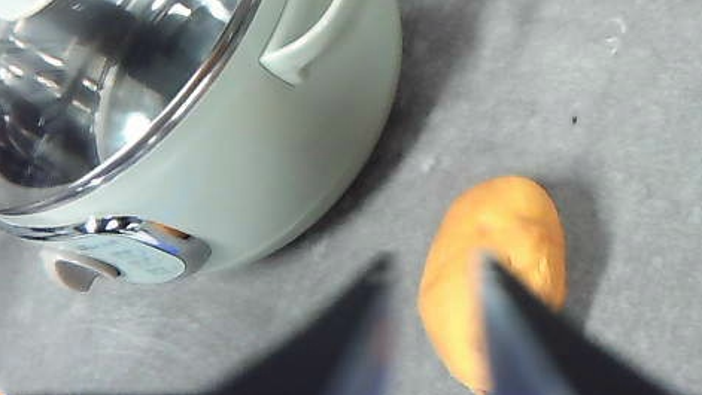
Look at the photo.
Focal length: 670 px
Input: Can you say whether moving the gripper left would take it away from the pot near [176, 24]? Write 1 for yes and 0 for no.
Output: 0
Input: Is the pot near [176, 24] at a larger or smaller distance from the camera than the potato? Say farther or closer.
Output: farther
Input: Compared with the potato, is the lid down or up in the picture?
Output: up
